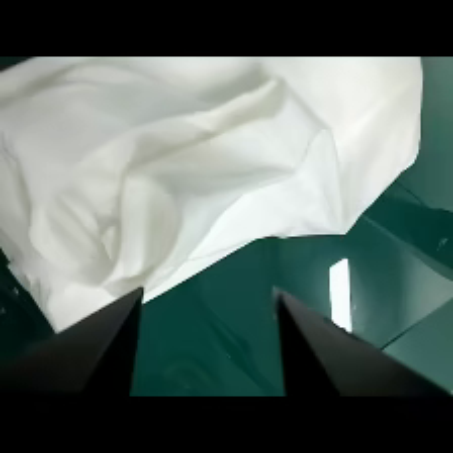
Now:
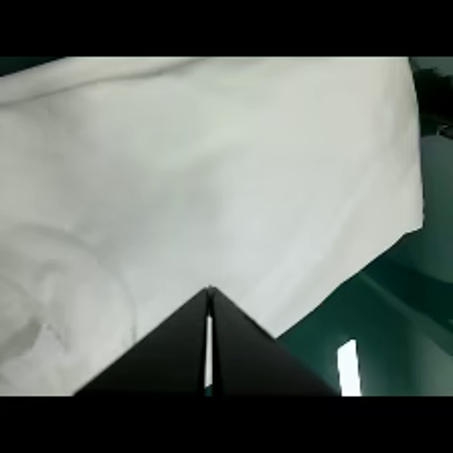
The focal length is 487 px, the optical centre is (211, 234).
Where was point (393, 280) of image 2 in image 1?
[381, 206]
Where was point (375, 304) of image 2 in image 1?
[364, 228]
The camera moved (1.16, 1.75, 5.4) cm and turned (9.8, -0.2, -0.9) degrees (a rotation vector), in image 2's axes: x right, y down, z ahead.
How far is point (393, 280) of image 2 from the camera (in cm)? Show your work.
In image 1: (381, 206)
Lens distortion: small
Corrected for the turn = (381, 206) rotated by (-9.8, 0.2, 0.9) degrees = (384, 292)
Parallax in y = 292 - 280 = 12 px
Pixels from centre = 292 - 234 = 58 px
Depth = (focal length * move down - pixels from centre * move ahead) / parallax = (487 * 1.75 - 58 * 5.4) / 12 = (852.25 - 313.2) / 12 = 539.05 / 12 = 44.9 cm
